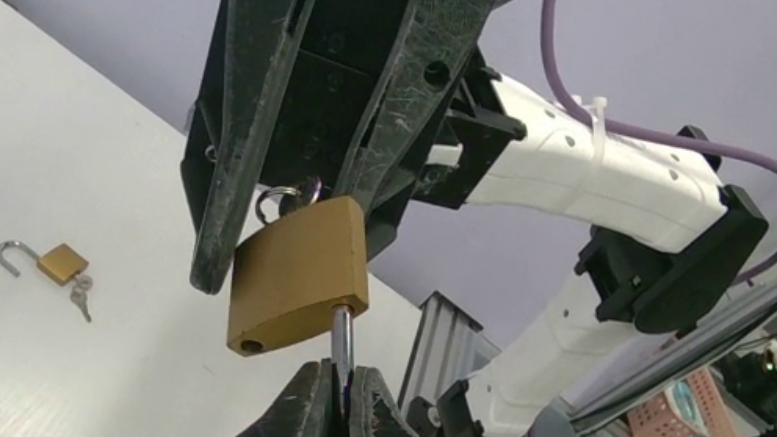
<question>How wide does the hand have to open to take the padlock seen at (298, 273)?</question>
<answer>about 1.4 in</answer>
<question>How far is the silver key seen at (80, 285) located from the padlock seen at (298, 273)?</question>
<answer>about 22.0 in</answer>
